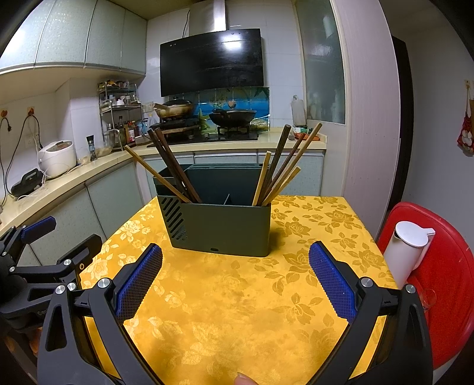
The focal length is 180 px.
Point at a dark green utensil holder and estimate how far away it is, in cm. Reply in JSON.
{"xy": [224, 224], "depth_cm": 31.8}
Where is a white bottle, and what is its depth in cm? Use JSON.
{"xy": [296, 103], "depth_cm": 122.0}
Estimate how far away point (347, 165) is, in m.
0.682
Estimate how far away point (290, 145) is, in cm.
94.0
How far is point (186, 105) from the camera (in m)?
1.133
